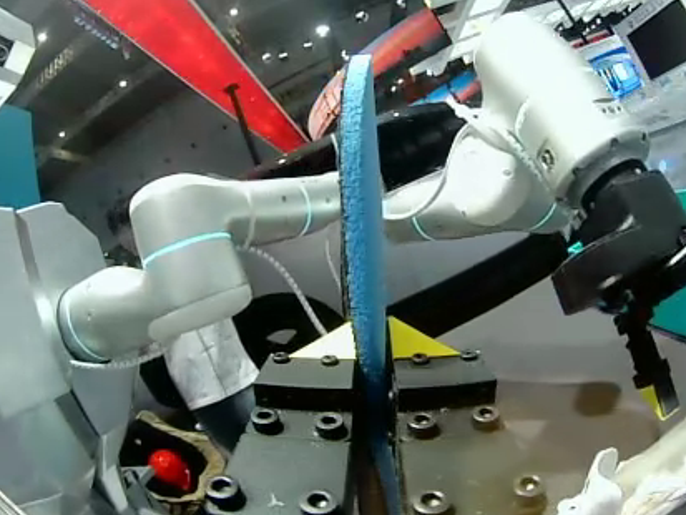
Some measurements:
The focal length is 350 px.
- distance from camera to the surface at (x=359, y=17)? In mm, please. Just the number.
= 6177
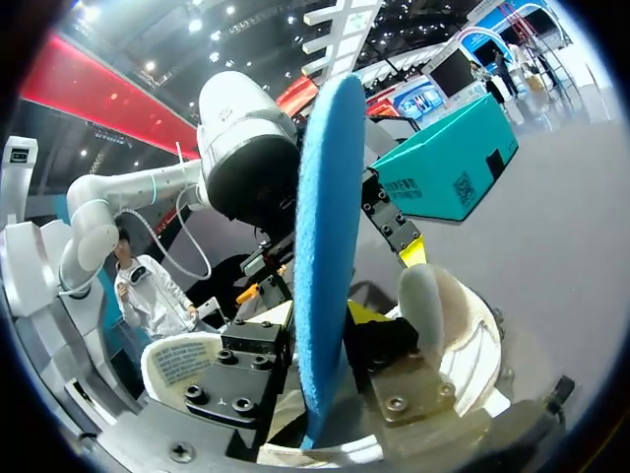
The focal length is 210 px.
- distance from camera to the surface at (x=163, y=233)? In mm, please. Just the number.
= 2435
